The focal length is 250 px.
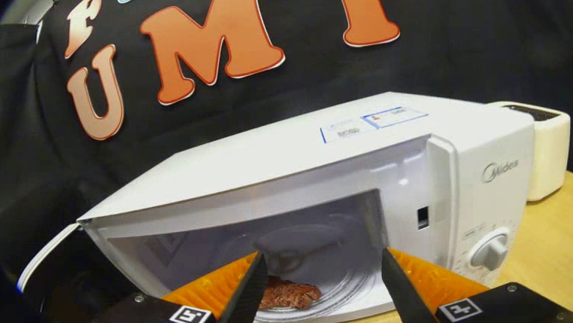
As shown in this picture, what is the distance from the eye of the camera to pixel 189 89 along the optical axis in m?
0.572

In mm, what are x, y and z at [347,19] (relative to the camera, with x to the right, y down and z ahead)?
(142, -405, 491)

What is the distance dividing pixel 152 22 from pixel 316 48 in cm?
48.4

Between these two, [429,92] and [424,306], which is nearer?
[424,306]

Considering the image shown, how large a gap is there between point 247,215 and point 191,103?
53.2 cm

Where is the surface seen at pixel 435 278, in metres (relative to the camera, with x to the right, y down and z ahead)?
(0.075, 0.072, 0.094)

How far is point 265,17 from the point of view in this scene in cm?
49.5

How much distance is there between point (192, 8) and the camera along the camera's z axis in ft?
1.581

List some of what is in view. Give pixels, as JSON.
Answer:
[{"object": "glass turntable", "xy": [331, 284]}]

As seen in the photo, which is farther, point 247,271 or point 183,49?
point 183,49

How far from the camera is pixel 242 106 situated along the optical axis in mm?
591

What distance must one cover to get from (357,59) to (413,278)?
1.885 ft

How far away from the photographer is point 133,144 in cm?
66.2

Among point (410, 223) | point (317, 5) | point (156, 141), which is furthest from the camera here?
point (156, 141)

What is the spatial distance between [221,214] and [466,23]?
2.698 ft

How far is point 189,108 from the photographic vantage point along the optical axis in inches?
23.53

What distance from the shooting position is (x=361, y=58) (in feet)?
1.740

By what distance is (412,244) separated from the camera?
169mm
